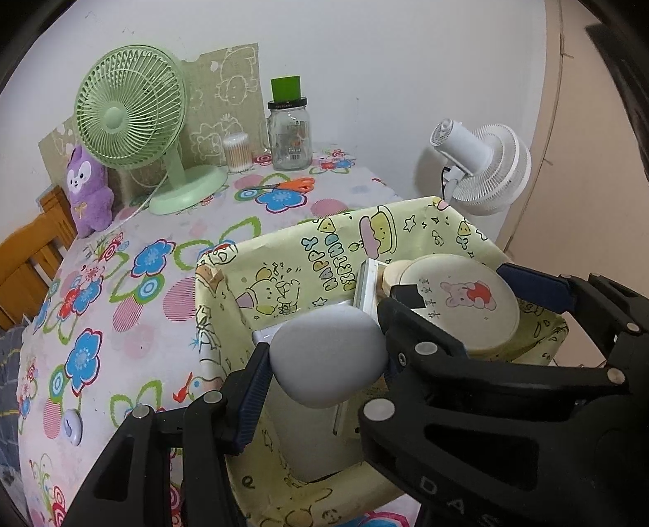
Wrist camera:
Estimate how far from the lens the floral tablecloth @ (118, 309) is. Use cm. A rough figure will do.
24
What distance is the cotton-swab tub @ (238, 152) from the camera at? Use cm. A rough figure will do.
47
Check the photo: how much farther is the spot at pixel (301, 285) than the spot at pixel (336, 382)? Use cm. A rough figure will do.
10
